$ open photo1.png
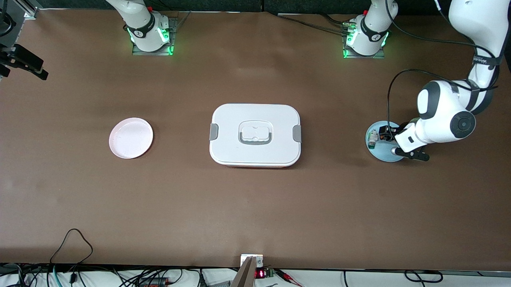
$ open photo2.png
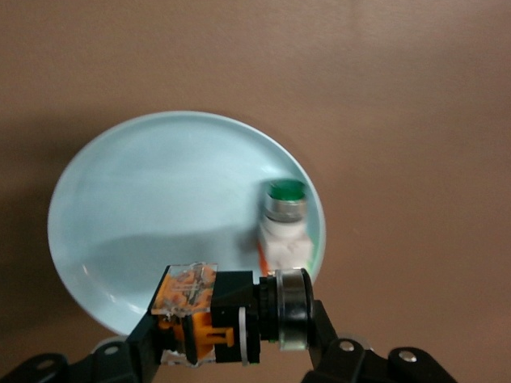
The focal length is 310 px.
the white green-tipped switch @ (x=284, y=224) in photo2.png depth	21 cm
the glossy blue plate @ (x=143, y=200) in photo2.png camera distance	22 cm
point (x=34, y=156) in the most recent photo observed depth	20 cm
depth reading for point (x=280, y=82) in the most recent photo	20 cm
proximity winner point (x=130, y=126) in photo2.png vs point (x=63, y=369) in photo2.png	point (x=63, y=369) in photo2.png
